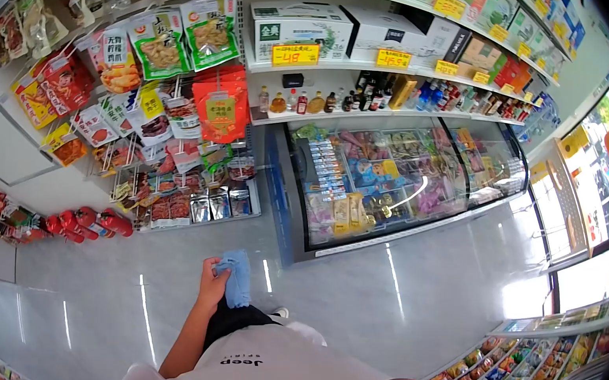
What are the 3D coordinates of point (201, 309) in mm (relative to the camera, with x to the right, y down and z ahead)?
(-208, 251, 428)

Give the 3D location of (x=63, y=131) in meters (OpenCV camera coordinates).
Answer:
(-0.914, -0.241, 0.560)

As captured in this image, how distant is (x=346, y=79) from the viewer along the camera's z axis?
1002 mm

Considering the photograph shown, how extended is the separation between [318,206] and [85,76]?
1.122m

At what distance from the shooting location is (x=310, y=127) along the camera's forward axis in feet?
4.052

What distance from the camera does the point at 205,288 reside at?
18.79 inches

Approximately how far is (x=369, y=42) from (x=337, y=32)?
122 millimetres

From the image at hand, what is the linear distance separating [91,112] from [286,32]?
0.788 meters

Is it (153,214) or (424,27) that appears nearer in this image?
(424,27)

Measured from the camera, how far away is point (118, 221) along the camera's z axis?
122.2 centimetres

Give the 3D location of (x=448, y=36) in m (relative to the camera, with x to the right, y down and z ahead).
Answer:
(0.542, -0.554, 0.632)

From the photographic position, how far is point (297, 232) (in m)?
0.913

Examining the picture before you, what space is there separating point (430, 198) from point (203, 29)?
4.366 ft

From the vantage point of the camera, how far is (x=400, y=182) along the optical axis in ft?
4.034

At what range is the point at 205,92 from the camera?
2.349 ft

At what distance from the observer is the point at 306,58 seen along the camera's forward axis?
25.24 inches

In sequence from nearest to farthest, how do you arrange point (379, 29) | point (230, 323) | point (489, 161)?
1. point (230, 323)
2. point (379, 29)
3. point (489, 161)

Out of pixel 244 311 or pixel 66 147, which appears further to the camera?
pixel 66 147

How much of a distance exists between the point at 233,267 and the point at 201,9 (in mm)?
638

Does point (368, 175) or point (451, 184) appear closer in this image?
point (368, 175)

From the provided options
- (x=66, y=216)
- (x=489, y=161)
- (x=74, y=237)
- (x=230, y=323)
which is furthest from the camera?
(x=489, y=161)

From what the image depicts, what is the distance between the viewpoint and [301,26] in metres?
0.554

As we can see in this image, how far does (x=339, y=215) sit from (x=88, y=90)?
1.177m
